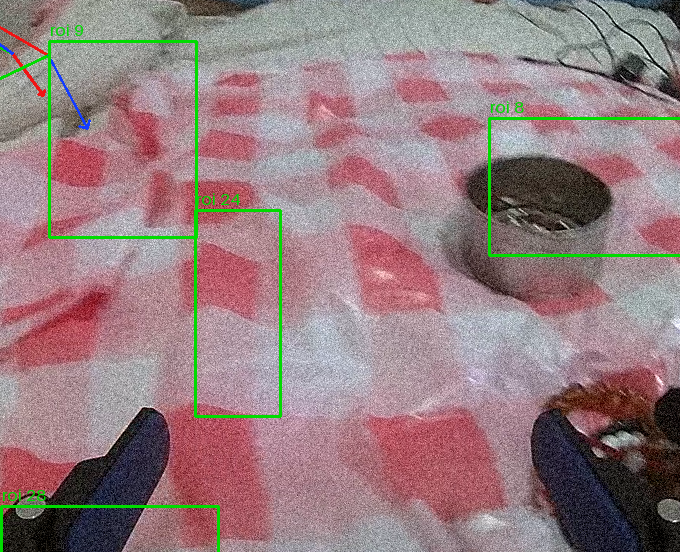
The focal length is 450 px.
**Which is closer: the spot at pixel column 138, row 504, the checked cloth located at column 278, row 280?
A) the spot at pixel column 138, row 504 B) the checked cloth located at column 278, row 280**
A)

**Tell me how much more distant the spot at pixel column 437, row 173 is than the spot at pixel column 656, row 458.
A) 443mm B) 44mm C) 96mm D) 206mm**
D)

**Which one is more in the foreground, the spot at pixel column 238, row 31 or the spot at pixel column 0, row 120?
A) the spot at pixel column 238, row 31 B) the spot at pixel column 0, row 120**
B)

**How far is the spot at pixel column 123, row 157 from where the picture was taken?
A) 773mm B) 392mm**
B)

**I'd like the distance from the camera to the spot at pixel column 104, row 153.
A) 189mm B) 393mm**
B)

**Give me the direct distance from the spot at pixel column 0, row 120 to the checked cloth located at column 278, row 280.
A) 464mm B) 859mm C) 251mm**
A)

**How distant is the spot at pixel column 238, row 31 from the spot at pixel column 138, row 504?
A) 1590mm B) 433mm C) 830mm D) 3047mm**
C)

